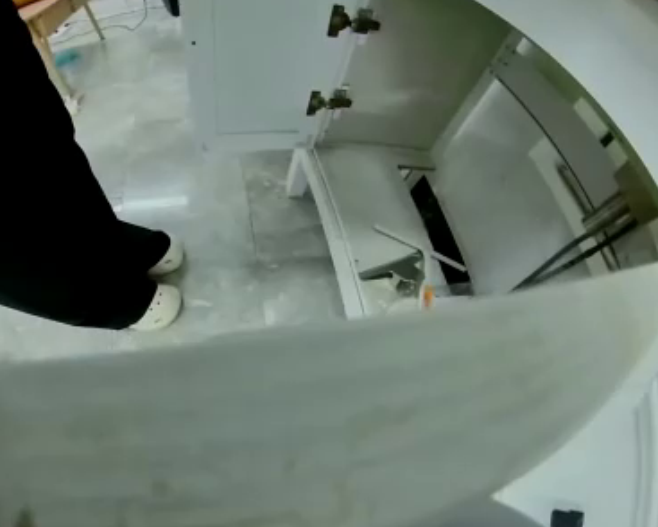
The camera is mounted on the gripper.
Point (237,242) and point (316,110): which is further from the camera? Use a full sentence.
Of point (237,242) and point (316,110), the more remote from the camera is point (237,242).
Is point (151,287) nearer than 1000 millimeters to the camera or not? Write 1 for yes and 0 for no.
1
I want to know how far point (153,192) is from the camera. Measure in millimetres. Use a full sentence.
The depth of point (153,192) is 743 millimeters.
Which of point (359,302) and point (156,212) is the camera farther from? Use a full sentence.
For point (359,302) versus point (156,212), the deeper object is point (156,212).
